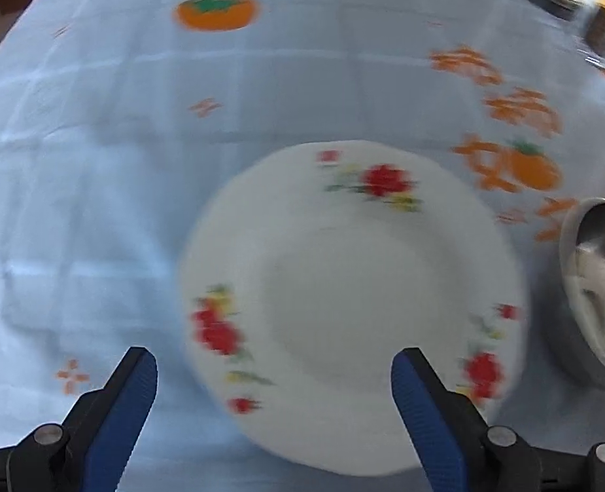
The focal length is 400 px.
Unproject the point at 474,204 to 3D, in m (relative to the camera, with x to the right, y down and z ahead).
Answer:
(0.102, -0.025, 0.222)

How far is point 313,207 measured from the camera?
23.1 cm

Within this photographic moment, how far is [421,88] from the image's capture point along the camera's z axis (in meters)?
0.328

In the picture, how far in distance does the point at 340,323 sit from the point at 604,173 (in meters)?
0.316

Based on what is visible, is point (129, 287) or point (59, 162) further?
point (59, 162)

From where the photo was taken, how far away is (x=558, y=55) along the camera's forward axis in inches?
15.89

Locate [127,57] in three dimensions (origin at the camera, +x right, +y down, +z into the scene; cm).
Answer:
(-16.4, -18.1, 32.6)

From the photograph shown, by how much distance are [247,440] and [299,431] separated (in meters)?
0.046

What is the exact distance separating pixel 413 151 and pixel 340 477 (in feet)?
0.748

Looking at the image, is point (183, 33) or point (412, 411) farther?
point (183, 33)

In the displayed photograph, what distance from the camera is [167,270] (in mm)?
233

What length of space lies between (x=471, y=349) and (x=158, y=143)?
250mm

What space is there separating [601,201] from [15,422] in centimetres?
40.0

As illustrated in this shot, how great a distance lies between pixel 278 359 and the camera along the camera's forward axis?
0.194 m

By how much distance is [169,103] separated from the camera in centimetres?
29.7

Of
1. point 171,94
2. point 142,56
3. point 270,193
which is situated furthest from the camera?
point 142,56

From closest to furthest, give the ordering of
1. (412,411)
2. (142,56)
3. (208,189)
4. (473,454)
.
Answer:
(473,454) < (412,411) < (208,189) < (142,56)

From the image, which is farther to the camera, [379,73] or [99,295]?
[379,73]

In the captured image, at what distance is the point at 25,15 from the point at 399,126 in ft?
1.640

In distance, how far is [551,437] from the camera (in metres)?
0.199

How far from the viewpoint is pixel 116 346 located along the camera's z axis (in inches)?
8.22

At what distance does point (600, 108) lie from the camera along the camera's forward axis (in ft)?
1.191

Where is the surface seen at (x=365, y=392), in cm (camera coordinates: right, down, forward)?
(3.4, 7.5, 19.6)
